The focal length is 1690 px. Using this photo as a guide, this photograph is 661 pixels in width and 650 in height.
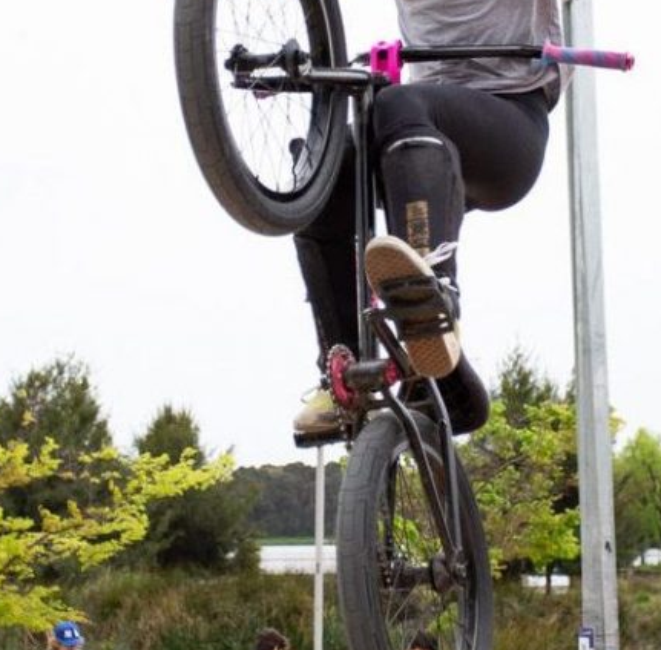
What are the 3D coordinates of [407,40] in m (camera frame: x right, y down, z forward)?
(0.21, -0.77, 4.52)

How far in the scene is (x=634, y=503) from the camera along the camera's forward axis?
56.3m

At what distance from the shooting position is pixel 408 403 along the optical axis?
4.50 metres

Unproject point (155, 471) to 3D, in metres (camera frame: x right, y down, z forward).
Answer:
(-2.56, 2.14, 24.88)

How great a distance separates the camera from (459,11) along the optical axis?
14.5 ft

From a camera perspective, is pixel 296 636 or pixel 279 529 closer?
pixel 296 636

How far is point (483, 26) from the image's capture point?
14.4ft

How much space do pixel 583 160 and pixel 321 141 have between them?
1436 centimetres

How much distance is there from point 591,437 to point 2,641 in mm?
19802

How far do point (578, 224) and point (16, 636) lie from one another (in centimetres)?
1974

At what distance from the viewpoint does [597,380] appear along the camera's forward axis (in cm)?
1783

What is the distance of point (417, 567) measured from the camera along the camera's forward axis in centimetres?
428

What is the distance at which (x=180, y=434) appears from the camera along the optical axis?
53038 millimetres

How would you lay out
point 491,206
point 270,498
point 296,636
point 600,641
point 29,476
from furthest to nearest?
1. point 270,498
2. point 296,636
3. point 29,476
4. point 600,641
5. point 491,206

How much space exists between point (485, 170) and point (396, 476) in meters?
0.82

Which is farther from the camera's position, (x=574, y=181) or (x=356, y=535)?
(x=574, y=181)

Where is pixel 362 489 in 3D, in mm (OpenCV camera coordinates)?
(77, 392, 4016)

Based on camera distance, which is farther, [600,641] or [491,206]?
[600,641]

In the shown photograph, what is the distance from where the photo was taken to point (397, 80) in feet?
14.0

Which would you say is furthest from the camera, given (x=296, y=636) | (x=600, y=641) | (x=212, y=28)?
(x=296, y=636)

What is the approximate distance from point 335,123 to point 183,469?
66.5 feet

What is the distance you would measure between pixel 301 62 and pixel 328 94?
0.45 feet

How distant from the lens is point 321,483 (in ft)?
75.7
